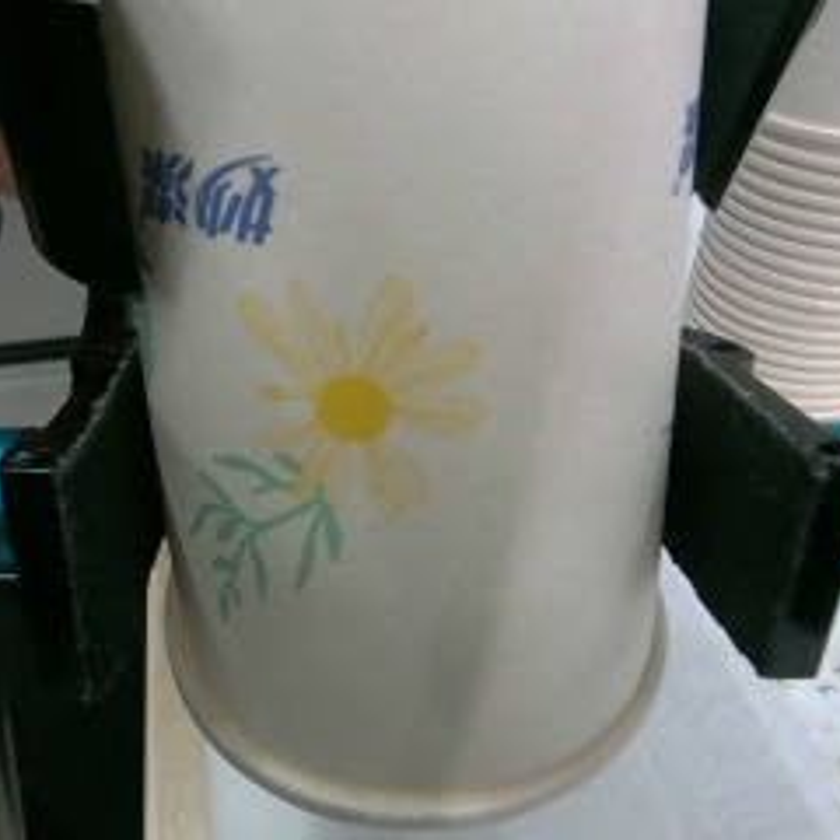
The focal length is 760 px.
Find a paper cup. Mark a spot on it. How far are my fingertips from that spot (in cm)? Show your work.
Where the fingertips would meet: at (403, 463), depth: about 11.2 cm
Paper cup: at (418, 288), depth: about 6.8 cm
Forward = object depth - fingertip depth = 6.8 - 11.2 = -4.4 cm
Right of the fingertips: about -0.2 cm
Down from the fingertips: about -1.8 cm
Straight-line distance = sqrt(forward^2 + right^2 + down^2) = sqrt((-4.4)^2 + (-0.2)^2 + (-1.8)^2) = 4.8 cm
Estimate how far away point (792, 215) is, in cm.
22.4
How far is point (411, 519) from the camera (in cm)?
7.7
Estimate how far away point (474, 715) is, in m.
0.086
